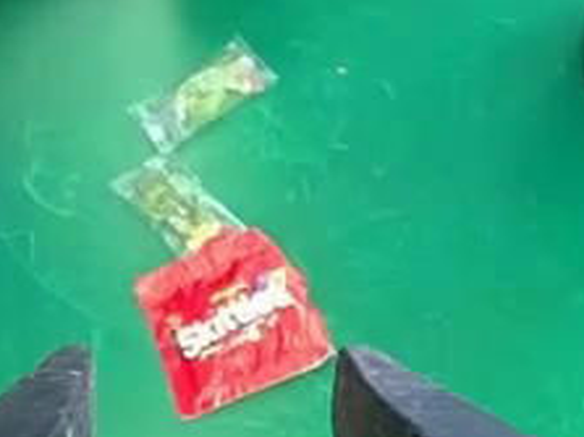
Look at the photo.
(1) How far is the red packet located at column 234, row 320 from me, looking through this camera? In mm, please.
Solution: 410 mm.
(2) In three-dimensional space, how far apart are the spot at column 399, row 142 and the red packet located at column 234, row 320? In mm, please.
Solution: 130 mm.
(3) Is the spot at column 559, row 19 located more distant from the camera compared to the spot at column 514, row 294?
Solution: Yes.
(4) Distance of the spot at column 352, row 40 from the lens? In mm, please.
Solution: 488 mm.
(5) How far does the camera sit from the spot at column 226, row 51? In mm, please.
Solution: 487 mm.
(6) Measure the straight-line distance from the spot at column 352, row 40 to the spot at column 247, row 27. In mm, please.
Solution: 60 mm.
